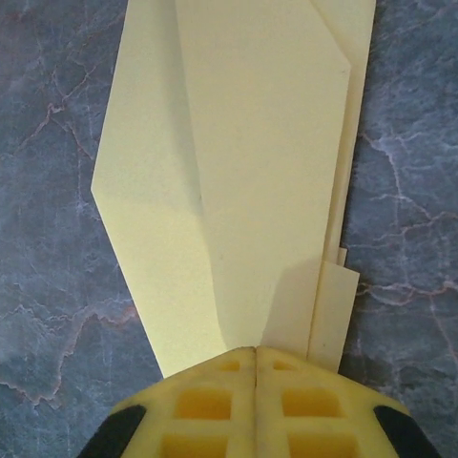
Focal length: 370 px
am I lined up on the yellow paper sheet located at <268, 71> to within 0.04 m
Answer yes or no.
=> No.
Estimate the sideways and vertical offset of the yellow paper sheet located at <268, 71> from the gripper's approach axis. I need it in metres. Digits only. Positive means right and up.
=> [0.002, 0.066]
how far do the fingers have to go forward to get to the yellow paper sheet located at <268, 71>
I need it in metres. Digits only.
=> 0.037
